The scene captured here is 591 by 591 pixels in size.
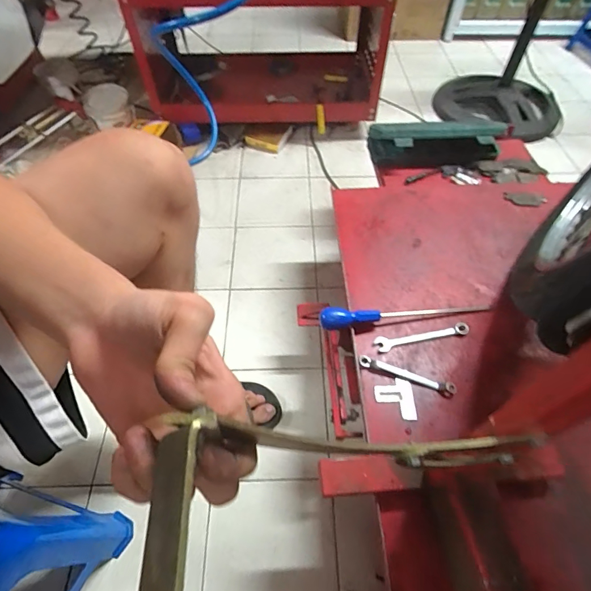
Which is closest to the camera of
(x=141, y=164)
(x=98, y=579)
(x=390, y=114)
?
(x=141, y=164)

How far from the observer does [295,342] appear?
78.0 cm

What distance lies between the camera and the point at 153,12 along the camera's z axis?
0.976 meters

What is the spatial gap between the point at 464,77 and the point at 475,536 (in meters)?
1.346

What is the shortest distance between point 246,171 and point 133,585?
3.198 ft

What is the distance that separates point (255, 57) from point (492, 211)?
3.160 ft

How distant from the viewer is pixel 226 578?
1.813ft

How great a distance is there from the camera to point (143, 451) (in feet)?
0.580

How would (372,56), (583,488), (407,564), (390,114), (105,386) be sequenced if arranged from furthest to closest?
(390,114), (372,56), (583,488), (407,564), (105,386)

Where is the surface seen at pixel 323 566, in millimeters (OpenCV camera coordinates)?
(41, 404, 560)

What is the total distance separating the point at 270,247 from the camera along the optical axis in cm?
93.5

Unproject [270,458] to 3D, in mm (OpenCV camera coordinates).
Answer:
(-43, 282, 649)

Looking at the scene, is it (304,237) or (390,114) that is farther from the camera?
(390,114)

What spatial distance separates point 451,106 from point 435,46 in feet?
1.071

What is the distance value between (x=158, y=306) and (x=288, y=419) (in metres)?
0.549

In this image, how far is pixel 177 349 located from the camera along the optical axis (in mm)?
184

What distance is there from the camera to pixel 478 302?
605 mm

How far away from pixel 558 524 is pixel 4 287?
1.929ft

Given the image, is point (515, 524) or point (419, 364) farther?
point (419, 364)

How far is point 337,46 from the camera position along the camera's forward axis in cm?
148.1

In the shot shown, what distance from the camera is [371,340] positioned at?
22.79 inches

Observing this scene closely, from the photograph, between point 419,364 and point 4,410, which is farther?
point 419,364

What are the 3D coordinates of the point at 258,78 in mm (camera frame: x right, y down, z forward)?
(-114, -675, 1169)
